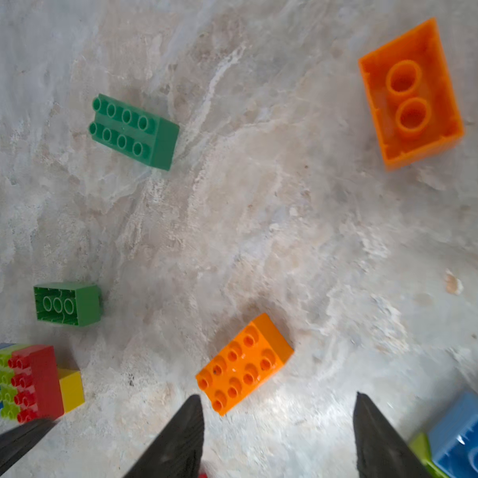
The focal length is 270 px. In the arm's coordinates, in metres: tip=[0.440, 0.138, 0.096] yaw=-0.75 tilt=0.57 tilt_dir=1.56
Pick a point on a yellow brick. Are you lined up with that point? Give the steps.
Yellow brick: at (69, 377)
Where the gripper would land: (327, 331)
Offset right in the picture: about -0.262 m
Offset up in the picture: about -0.079 m
Picture right, in the arm's axes = (cos(yaw), sin(yaw)) = (cos(-0.75), sin(-0.75)) = (0.732, -0.682)
Picture up, in the arm's axes = (-sin(yaw), cos(yaw)) = (0.682, 0.732)
Move = offset right * picture right + offset up * picture up = -0.262 * (0.732, -0.682) + (-0.079) * (0.682, 0.732) = (-0.246, 0.121) m
Target = tip + move = (0.440, 0.138) + (-0.246, 0.121) = (0.194, 0.259) m
Length of the move = sqrt((-0.246)^2 + 0.121^2) = 0.274 m
Lined up (within 0.02 m)? 0.274 >= 0.02, so no
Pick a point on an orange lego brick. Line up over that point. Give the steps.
Orange lego brick: at (406, 78)
Where the gripper would land: (327, 331)
Offset right in the picture: about 0.041 m
Offset up in the picture: about 0.127 m
Picture right, in the arm's axes = (cos(yaw), sin(yaw)) = (cos(-0.75), sin(-0.75)) = (0.732, -0.682)
Picture up, in the arm's axes = (-sin(yaw), cos(yaw)) = (0.682, 0.732)
Move = offset right * picture right + offset up * picture up = 0.041 * (0.732, -0.682) + 0.127 * (0.682, 0.732) = (0.117, 0.065) m
Target = tip + move = (0.440, 0.138) + (0.117, 0.065) = (0.557, 0.203) m
Length of the move = sqrt(0.117^2 + 0.065^2) = 0.134 m
Lined up before moving (within 0.02 m)? 0.134 >= 0.02, so no
